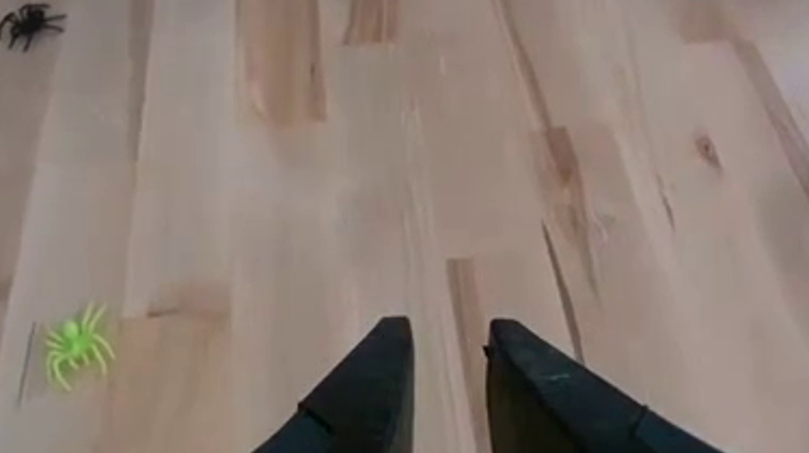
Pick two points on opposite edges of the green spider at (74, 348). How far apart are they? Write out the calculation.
Physical size ≈ 2.3 cm
Endpoints: (47, 354), (106, 343)
Apparent size = √((106 - 47)² + (354 - 343)²) = 60 px
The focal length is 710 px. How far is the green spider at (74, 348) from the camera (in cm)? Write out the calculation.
Depth = focal length · physical size / apparent size = 710 · 2.3 / 60 = 27.2 cm
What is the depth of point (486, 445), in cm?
25.1
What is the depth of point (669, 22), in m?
0.362
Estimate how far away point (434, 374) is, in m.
0.264
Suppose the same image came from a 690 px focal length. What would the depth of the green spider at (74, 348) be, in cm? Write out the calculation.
Depth = focal length · physical size / apparent size = 690 · 2.3 / 60 = 26.4 cm
